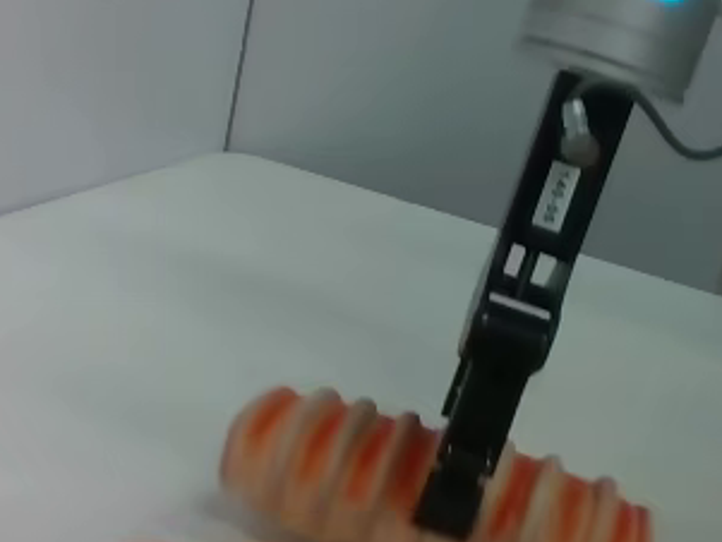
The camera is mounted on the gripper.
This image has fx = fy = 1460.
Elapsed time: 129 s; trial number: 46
Guess how far the point at (377, 495) is from the lens. Measure in inches. Leave out the unit. Answer: 17.5
Q: distance between the surface at (154, 466) and the point at (377, 495), in inches? Leave out the unit. Answer: 3.7
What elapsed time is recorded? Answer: The recorded elapsed time is 129 s.
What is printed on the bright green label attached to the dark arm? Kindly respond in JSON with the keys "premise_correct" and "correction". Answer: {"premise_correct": false, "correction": "The label on the dark arm is white rather than bright green, and it bears small dark characters."}
how far is the surface at (317, 428) from the surface at (118, 140) in real life
Measure in inches. Leave out the unit. Answer: 14.4
For the log: distance between the surface at (329, 27) and the surface at (303, 32), in inches? Leave out the unit. Answer: 0.6
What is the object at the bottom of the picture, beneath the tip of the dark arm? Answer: It is an elongated, rounded object with alternating reddish-orange and cream ridges, the exact identity of which is unclear.
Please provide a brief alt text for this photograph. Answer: Robotic gripper over a ridged orange-and-cream object
